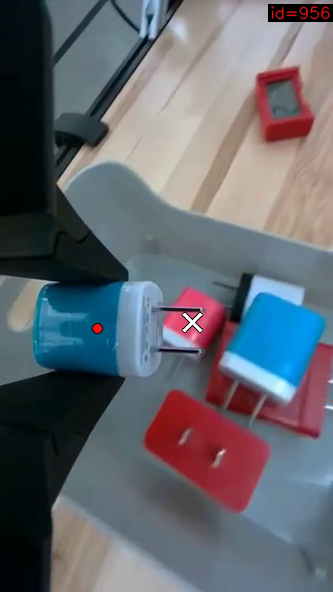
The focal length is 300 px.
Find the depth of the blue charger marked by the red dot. 84 millimetres
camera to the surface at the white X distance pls 164 millimetres
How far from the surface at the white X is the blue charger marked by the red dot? 87 millimetres
